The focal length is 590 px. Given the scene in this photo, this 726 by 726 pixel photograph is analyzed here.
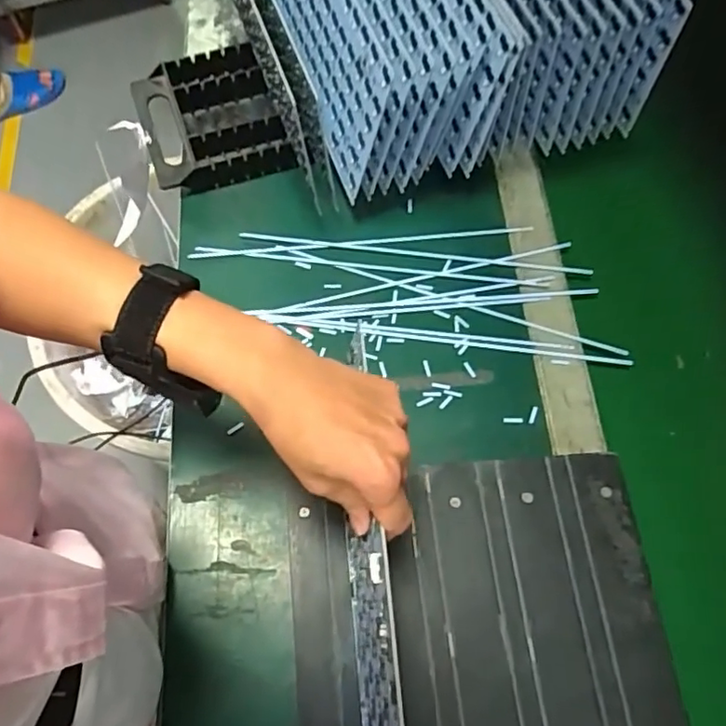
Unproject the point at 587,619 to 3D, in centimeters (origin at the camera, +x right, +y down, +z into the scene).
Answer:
(15.2, 17.6, 40.6)

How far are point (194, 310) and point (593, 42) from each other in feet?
1.234

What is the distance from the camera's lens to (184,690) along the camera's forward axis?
37.1 centimetres

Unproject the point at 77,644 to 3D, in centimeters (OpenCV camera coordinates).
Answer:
(-10.6, 10.4, 20.0)

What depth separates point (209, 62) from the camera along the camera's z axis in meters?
0.593

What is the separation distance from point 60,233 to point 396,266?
0.311 metres

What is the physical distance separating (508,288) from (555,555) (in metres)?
0.230

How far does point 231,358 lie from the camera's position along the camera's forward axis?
27.9 centimetres

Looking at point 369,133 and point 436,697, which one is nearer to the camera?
point 436,697

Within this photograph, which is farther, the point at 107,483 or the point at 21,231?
the point at 107,483

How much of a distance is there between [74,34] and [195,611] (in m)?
2.092

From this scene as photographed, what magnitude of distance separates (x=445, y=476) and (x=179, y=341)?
240 millimetres

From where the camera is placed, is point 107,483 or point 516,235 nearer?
point 107,483

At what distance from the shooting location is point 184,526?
0.420 m

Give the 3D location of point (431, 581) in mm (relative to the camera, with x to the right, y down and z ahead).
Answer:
(47, 155, 411)

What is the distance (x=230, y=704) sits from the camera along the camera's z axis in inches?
14.48

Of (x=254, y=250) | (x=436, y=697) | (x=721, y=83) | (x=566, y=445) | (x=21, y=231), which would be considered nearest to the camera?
(x=21, y=231)

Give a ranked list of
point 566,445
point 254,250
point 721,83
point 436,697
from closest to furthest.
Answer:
point 436,697, point 566,445, point 254,250, point 721,83

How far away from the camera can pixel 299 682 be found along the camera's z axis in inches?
14.71

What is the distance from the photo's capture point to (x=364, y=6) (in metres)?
0.460

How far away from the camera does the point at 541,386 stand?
1.637 feet

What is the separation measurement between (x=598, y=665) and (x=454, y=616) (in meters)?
0.096

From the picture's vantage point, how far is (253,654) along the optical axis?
1.265ft
